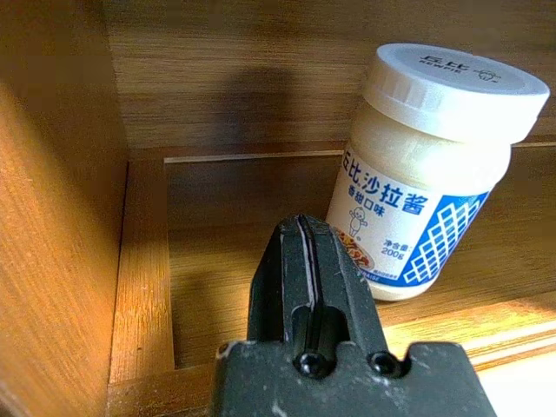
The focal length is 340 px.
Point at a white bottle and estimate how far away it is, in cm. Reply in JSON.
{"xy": [440, 117], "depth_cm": 10.8}
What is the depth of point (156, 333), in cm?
13.3
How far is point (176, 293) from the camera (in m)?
0.152
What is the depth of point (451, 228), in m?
0.138
